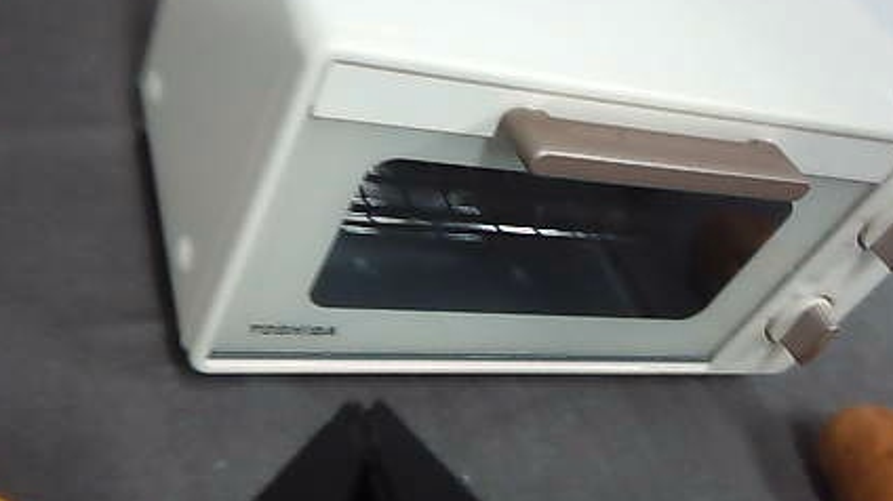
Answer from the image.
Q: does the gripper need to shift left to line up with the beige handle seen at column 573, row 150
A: Nope
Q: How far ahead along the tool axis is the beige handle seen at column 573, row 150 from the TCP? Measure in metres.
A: 0.23
